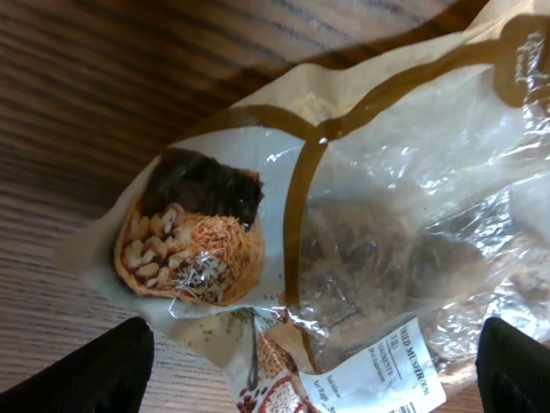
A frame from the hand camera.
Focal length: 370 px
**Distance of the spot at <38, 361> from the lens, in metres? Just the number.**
0.13

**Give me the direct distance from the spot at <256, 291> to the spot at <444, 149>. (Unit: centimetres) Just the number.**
6

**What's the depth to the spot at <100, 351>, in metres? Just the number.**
0.08

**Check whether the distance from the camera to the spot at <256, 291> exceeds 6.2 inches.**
no

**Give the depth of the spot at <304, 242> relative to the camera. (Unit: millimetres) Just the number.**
92

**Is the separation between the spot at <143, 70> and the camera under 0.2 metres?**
yes

